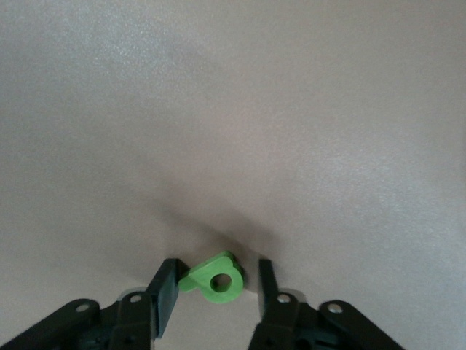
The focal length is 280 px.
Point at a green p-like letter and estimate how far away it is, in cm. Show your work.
Position in the image: (217, 276)
Opposite edges: (202, 263), (223, 302)
Apparent span = √((223 − 202)² + (302 − 263)²) = 44 px
Physical span ≈ 2.4 cm
Distance = focal length × physical span / apparent span = 280 × 2.4 / 44 = 15.3 cm
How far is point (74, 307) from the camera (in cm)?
10.6
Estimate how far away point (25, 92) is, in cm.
14.0
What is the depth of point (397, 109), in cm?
13.9
